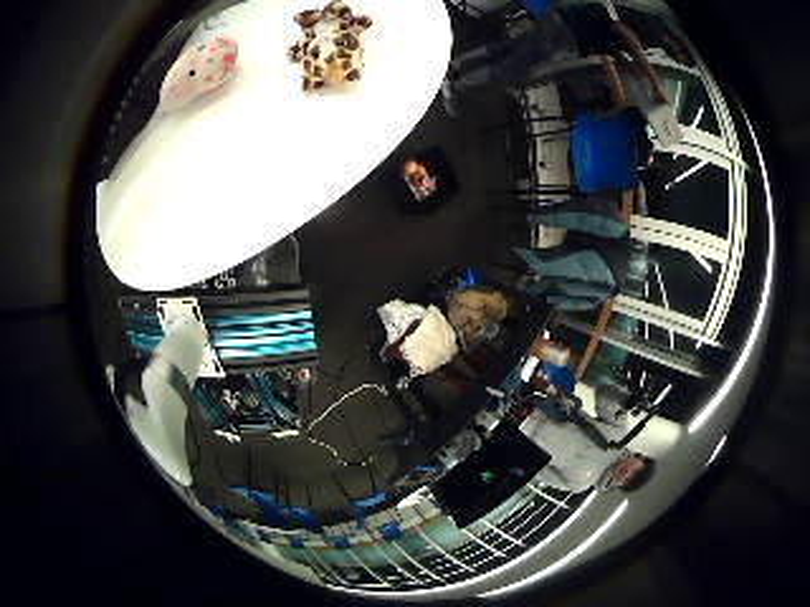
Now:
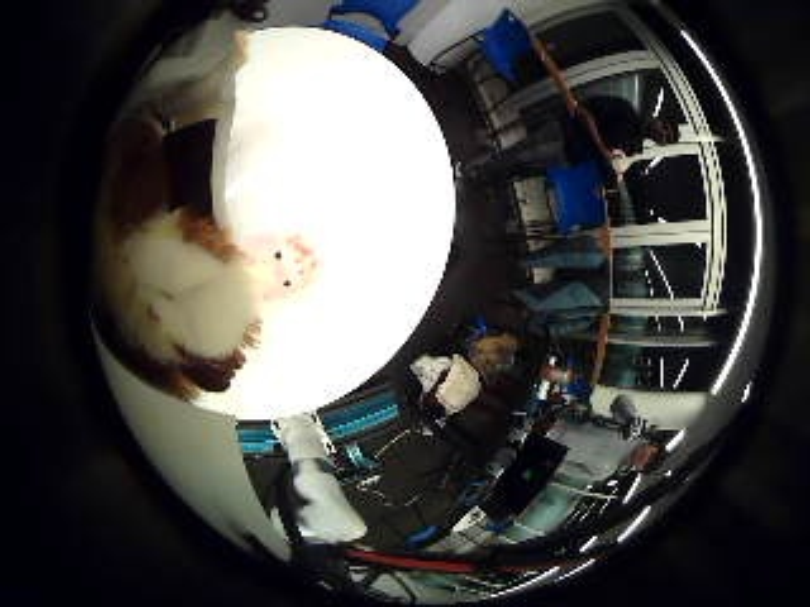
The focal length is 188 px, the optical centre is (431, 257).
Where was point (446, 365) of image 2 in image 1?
[419, 315]
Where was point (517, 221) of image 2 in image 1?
[531, 179]
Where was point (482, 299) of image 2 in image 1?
[476, 254]
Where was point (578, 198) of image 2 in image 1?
[605, 157]
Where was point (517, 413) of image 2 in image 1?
[493, 391]
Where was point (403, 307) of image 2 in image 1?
[328, 151]
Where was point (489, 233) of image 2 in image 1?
[498, 184]
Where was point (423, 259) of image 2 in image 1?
[381, 98]
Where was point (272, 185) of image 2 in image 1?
out of view
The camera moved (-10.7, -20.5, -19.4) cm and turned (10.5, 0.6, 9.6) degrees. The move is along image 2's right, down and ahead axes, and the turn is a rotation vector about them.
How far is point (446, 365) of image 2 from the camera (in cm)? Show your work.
Same point in image 1: (419, 315)
Lens distortion: too large to triangulate
Estimated depth ≈ 112.2 cm
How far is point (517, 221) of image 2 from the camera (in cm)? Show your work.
Same point in image 1: (531, 179)
Lens distortion: too large to triangulate
Estimated depth ≈ 212.0 cm
